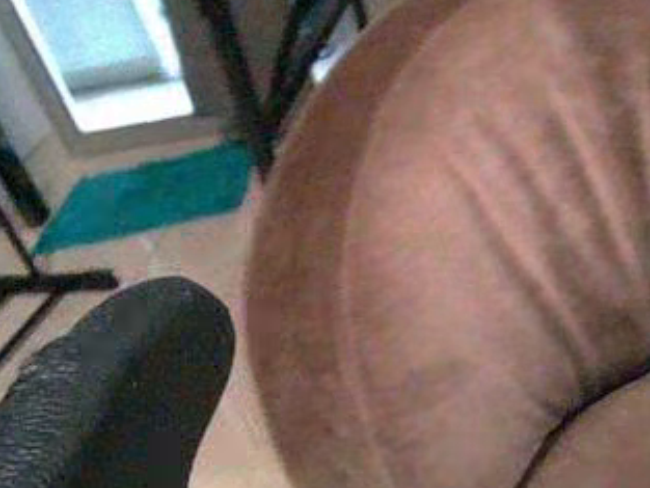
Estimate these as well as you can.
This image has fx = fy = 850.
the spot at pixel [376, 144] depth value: 57.2 cm
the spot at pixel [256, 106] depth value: 99.3 cm
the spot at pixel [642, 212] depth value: 62.4 cm
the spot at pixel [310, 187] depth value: 57.3 cm
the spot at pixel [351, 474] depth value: 54.8 cm
